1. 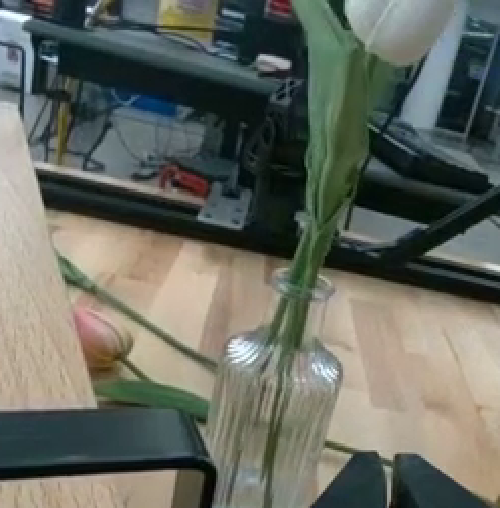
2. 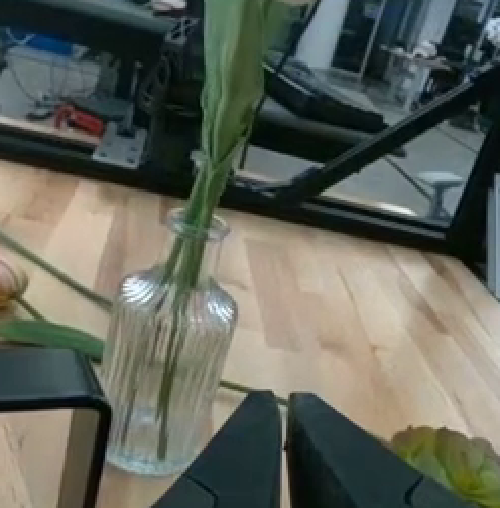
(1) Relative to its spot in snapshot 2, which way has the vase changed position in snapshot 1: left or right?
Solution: Right
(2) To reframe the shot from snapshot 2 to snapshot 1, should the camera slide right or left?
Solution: Left
